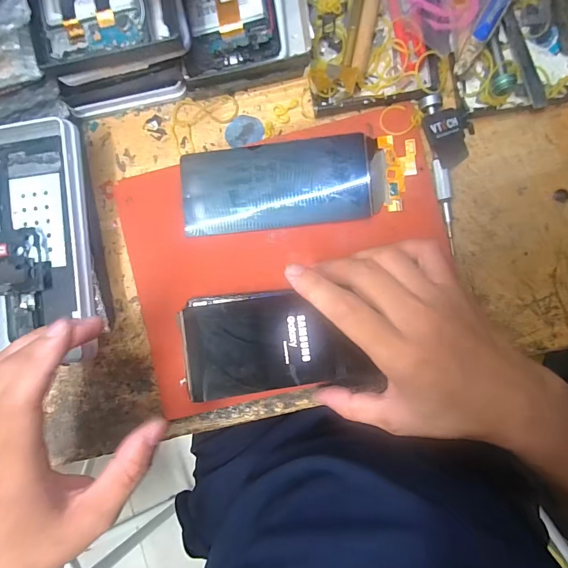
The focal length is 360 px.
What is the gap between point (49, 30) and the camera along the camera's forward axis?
238mm

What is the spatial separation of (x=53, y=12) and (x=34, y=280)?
18.4 centimetres

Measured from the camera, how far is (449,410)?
21.6 cm

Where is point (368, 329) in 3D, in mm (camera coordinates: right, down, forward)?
(50, 27, 211)

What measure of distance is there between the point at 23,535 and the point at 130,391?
0.118 meters

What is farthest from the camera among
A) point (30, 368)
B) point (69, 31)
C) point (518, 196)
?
point (518, 196)

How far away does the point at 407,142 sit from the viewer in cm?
28.2

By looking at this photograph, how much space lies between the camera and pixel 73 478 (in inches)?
8.29

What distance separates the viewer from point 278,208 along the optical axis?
289 mm

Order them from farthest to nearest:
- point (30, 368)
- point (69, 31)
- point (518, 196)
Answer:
point (518, 196) > point (69, 31) > point (30, 368)

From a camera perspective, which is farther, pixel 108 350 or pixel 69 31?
pixel 108 350

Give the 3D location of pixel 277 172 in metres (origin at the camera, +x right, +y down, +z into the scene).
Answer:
(-0.006, -0.090, 0.288)

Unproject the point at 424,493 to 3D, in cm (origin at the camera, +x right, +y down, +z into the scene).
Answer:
(10.9, 16.3, 27.7)

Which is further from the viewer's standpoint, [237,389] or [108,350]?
[108,350]

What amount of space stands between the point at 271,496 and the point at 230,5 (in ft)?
1.337

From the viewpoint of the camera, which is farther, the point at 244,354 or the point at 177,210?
the point at 177,210

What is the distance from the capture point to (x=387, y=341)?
209mm

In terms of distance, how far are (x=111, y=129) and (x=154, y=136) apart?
0.039m

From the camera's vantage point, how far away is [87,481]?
0.710 feet

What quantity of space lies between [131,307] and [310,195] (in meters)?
0.178

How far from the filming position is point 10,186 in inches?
10.95

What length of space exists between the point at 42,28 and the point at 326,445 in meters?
0.433

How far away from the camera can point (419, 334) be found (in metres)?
0.210
